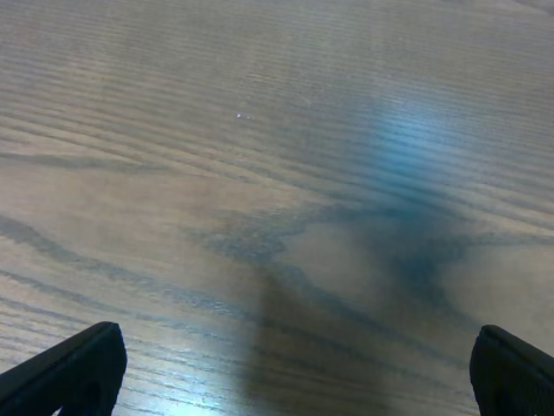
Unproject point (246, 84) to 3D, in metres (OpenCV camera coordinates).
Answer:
(-0.021, -0.084, 0.261)

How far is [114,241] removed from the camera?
8.80 inches

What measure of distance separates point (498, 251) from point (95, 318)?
22.6cm

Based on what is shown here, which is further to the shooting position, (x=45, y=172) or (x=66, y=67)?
(x=66, y=67)

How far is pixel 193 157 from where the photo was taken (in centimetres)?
24.2

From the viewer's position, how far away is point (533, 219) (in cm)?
21.6

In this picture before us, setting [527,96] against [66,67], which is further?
[66,67]

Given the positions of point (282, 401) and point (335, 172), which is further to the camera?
point (335, 172)

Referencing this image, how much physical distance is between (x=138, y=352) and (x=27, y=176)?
13.3 cm

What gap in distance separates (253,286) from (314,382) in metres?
0.058

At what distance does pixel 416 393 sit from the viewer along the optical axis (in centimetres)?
18.6

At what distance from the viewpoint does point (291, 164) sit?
0.237m

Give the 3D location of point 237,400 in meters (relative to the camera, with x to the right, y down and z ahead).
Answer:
(-0.020, 0.095, 0.189)

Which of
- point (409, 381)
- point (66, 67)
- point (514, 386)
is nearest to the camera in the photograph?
point (514, 386)

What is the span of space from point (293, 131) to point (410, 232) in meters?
0.096

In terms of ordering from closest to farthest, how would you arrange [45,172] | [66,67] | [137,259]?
1. [137,259]
2. [45,172]
3. [66,67]

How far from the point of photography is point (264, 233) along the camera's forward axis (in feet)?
0.726

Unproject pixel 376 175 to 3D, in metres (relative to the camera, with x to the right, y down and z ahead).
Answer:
(0.061, -0.020, 0.232)

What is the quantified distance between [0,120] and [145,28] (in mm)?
117

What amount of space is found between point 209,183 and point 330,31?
0.480 ft

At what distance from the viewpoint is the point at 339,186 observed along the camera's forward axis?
9.05 inches

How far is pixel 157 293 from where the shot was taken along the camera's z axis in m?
0.211

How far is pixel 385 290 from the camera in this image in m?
0.206
